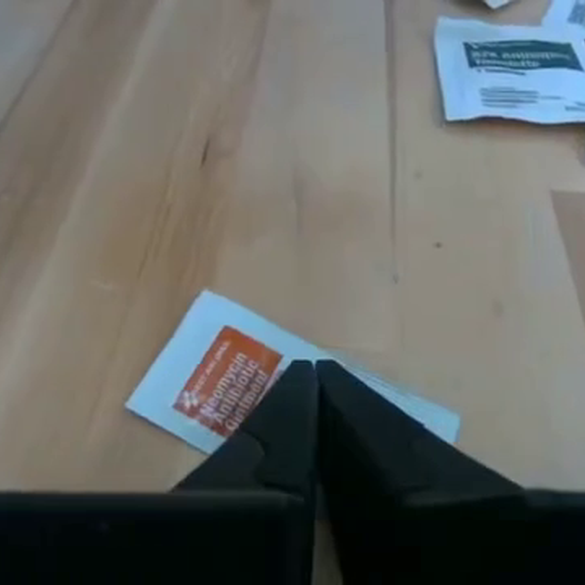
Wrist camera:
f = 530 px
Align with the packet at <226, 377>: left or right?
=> Hmm, left.
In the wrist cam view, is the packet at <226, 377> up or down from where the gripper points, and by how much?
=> Looks like 0.8 centimeters up.
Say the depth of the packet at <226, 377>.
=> 9.8 centimeters, roughly.
